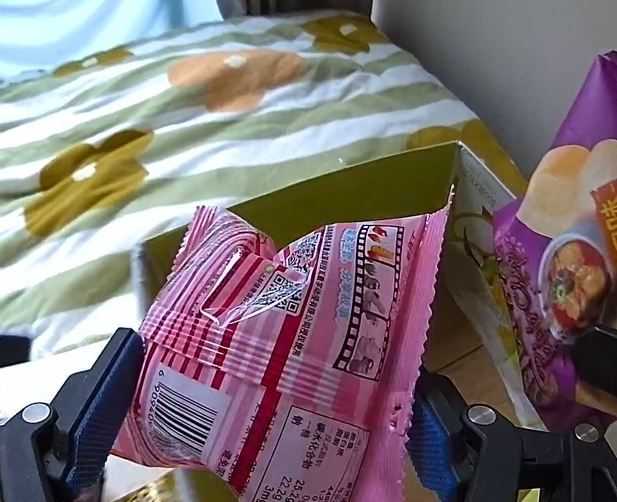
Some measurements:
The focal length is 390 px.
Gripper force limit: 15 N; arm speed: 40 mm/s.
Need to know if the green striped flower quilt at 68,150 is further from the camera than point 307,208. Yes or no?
Yes
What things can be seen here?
A pink packet, a purple bag, an open box, a bed with a striped floral cover, and parts of black and blue grippers are in view.
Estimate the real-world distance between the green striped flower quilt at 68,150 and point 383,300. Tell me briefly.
roughly 80.3 centimetres
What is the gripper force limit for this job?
The gripper force limit is 15 N.
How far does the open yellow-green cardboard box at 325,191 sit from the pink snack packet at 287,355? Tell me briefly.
Straight line: 19.5 centimetres.
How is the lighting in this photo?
It looks like soft indoor light, with a brighter bluish area at the top left.
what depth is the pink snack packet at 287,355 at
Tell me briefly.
Approximately 9.1 centimetres.
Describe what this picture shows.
A gripper with blue pads is around a pink packet above an open box, with a bed behind it and a purple bag off to the right.
